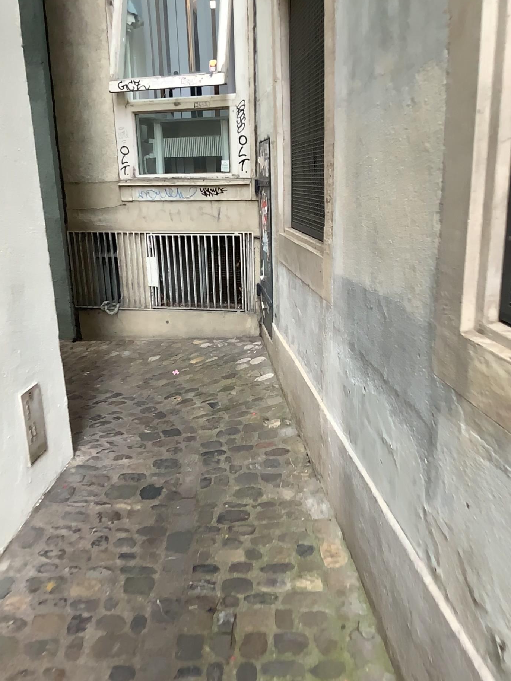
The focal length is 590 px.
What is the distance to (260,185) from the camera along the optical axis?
3.86 metres

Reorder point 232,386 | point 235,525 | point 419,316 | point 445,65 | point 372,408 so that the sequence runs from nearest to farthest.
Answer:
point 445,65 < point 419,316 < point 372,408 < point 235,525 < point 232,386

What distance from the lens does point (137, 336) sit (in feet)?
15.6

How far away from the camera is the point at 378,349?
168cm

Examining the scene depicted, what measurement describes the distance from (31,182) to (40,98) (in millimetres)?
2548

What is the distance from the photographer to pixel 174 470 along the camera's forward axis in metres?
2.69

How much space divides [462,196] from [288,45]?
219 centimetres

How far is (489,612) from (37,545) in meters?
1.66

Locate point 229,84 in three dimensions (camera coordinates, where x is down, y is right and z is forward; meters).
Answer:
(-1.74, -0.17, 4.01)

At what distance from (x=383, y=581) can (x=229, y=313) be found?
10.2ft

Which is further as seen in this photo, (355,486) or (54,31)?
(54,31)

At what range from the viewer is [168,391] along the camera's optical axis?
143 inches

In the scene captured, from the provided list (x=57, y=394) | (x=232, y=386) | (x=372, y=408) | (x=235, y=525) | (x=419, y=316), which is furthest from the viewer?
(x=232, y=386)

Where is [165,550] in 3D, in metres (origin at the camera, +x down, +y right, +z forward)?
(0.76, -0.32, 2.15)

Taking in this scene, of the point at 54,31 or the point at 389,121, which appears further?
the point at 54,31

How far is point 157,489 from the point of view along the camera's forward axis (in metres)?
2.53

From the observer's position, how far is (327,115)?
2.11m

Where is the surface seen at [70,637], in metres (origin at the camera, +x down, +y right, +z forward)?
(0.89, -0.55, 1.78)

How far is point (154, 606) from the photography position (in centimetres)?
190

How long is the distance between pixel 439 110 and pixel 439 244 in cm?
27

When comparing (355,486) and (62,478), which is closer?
(355,486)

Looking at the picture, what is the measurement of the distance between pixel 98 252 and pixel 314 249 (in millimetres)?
2639

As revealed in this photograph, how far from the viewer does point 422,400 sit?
135cm
